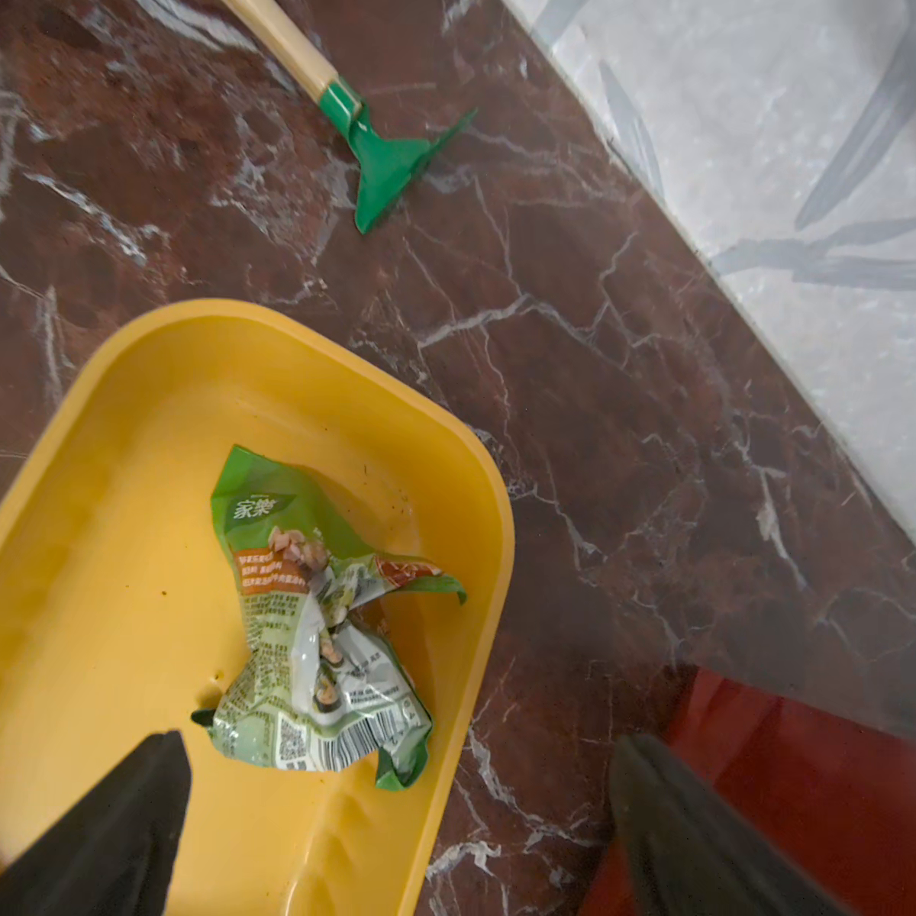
Which side should I shove the tray located at [85, 637] from, right or left, so it slides out of the frame across the closer side edge?
Answer: right
Turning the picture 90 degrees clockwise into portrait, which half would hold the tray located at [85, 637], the top or bottom?
Answer: top
